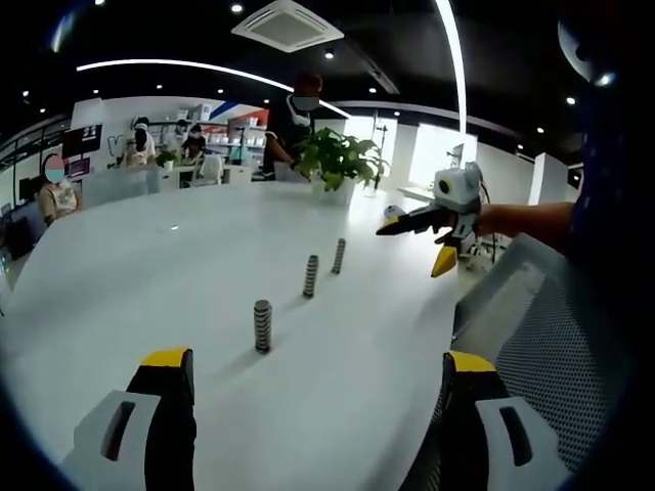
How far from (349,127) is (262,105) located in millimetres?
2379

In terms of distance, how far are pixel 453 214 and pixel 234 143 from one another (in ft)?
14.55

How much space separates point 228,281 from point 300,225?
1.032 ft

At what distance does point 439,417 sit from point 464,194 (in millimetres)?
307

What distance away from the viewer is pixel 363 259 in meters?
0.43

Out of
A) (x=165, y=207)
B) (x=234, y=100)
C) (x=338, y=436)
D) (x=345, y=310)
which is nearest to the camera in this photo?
(x=338, y=436)

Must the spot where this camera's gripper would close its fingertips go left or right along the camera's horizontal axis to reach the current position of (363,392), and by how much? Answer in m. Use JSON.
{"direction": "right", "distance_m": 0.032}

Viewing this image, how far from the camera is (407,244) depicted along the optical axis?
0.56m

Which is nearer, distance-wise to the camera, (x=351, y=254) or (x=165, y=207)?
(x=351, y=254)

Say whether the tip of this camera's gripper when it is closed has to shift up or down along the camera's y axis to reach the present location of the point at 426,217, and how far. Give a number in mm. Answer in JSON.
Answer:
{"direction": "up", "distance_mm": 117}

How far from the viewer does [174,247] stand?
13.68 inches

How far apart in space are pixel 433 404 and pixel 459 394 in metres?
0.13

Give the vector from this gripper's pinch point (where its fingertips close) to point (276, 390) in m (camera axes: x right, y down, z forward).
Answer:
(-0.043, 0.057, 0.037)

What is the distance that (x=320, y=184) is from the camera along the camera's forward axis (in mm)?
901

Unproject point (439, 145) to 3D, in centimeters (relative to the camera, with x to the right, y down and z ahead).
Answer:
(267.6, -247.8, 405.6)

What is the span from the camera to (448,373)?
78 millimetres

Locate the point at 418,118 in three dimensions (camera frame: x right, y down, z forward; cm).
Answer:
(228.6, -327.1, 416.2)

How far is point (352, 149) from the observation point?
0.77m

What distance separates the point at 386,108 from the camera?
4481 mm

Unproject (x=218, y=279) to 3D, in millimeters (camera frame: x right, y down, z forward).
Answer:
(-151, 39, 283)

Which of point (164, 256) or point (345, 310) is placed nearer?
point (345, 310)

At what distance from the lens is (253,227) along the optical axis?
1.659ft

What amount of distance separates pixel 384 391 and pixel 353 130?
6.08m

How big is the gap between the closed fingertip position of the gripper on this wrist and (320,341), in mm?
106

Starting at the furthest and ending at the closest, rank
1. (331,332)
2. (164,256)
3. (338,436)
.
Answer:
(164,256), (331,332), (338,436)

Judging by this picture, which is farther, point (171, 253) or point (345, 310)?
point (171, 253)

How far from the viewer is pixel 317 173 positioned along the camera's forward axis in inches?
34.68
